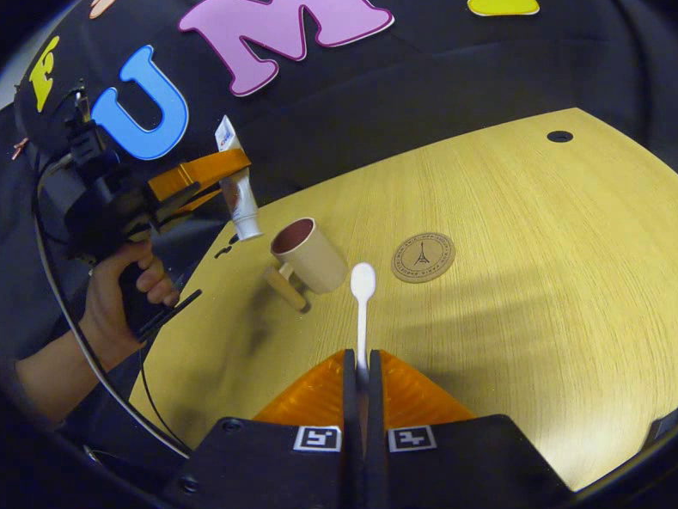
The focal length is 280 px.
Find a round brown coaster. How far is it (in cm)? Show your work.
Position in the image: (422, 257)
Edge pixels: (392, 268), (455, 247)
Apparent size = sqrt((455 - 392)^2 + (268 - 247)^2) = 66 px
True size ≈ 9.2 cm
Depth = focal length * true size / apparent size = 280 * 9.2 / 66 = 39.0 cm
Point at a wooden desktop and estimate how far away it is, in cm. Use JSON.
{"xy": [556, 260], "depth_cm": 24.9}
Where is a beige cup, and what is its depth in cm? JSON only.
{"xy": [308, 254], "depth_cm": 35.6}
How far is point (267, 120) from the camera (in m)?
0.530
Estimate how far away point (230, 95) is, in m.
0.467
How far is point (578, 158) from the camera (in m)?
0.327
